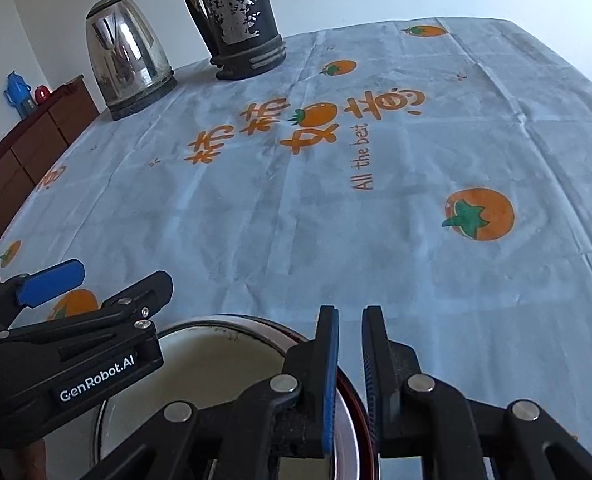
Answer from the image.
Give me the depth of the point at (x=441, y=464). roughly 5.0 cm
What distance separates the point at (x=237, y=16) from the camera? roughly 45.4 cm
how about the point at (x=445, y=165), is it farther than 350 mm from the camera no
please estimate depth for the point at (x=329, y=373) roughly 8.7 cm
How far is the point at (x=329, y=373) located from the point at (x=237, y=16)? roughly 54.4 cm
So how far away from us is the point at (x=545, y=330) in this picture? roughly 15.2 cm
